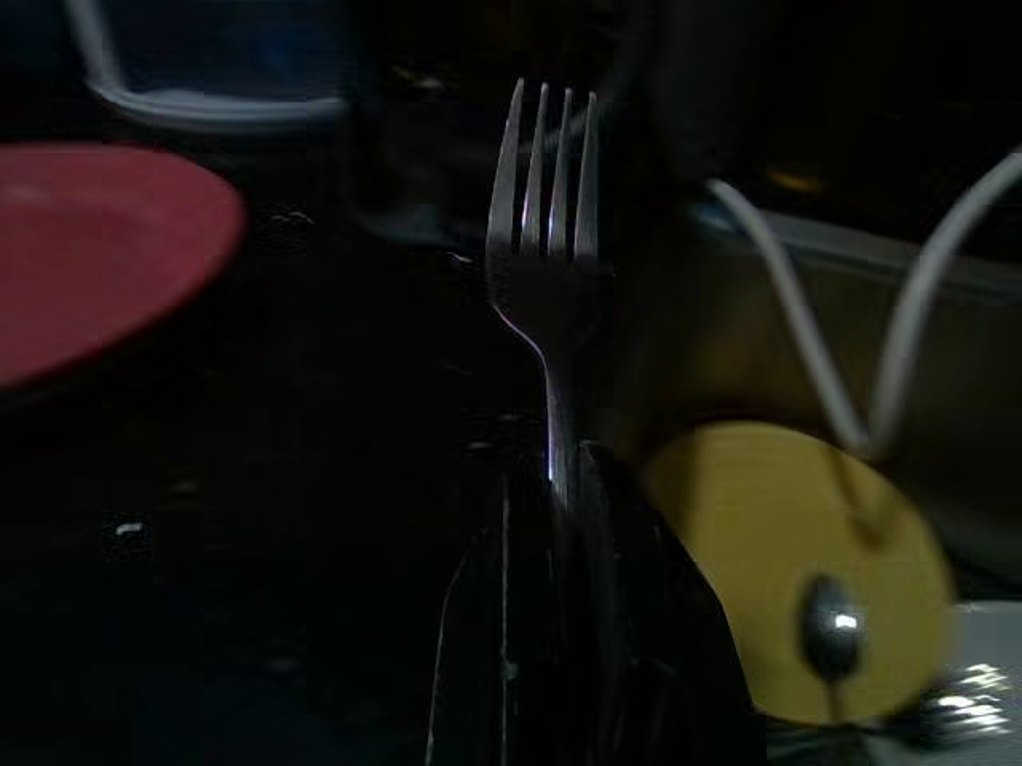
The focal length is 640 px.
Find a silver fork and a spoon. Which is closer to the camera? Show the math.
Silver fork: pixel (558, 221), depth ≈ 14.0 cm
Spoon: pixel (831, 618), depth ≈ 40.6 cm
Depths: 14.0 < 40.6
Closer to the camera: silver fork
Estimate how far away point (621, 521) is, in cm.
8.3
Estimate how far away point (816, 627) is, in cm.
40.1
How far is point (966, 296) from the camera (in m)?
0.404
